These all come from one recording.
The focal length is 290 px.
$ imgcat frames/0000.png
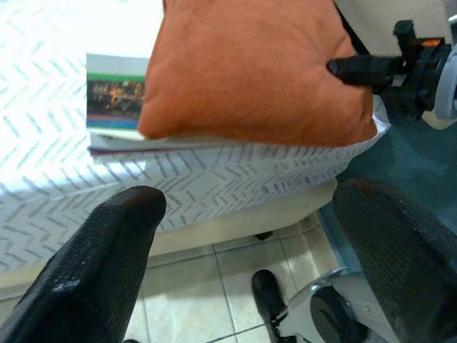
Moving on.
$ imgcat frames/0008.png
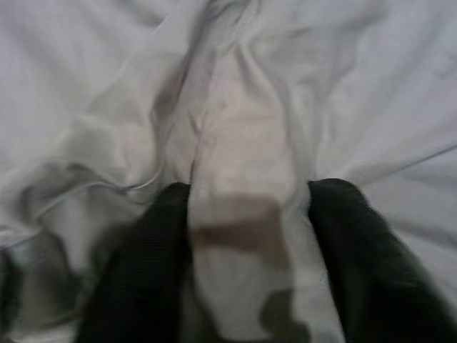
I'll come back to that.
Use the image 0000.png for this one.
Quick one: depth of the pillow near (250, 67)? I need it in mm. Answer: 254 mm
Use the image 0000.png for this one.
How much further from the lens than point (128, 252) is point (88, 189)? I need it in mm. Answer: 231 mm
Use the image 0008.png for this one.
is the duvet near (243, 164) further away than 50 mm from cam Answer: yes
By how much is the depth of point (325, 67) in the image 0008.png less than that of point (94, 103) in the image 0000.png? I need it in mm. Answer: 205 mm
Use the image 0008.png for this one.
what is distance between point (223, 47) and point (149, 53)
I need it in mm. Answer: 23 mm
